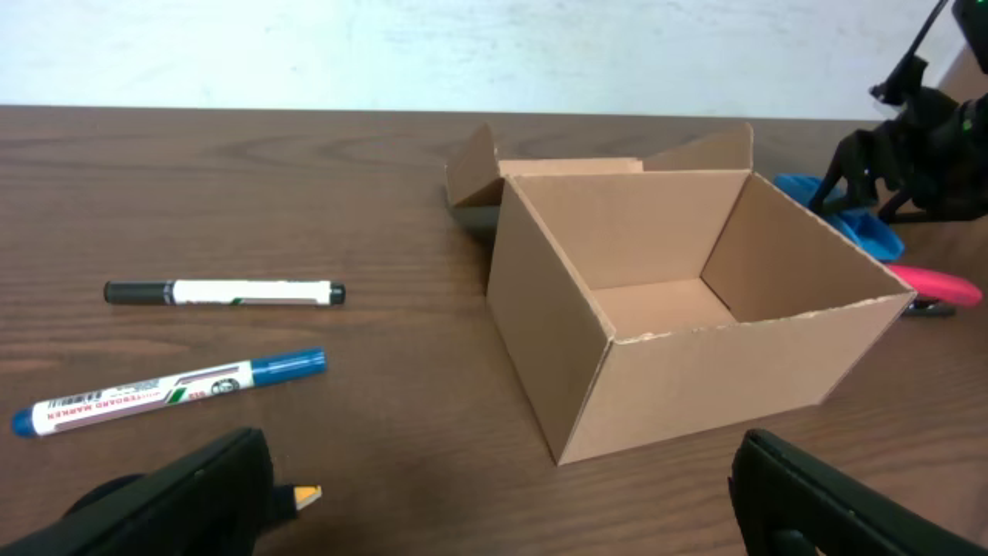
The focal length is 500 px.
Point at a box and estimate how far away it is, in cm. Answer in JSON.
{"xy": [690, 308], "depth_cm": 38.5}
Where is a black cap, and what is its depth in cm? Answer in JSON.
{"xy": [337, 291], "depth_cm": 32.7}
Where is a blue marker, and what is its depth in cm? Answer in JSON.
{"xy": [59, 414], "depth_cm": 23.5}
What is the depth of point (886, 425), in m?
0.323
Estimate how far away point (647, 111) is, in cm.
70.8
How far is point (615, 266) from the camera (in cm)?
37.4
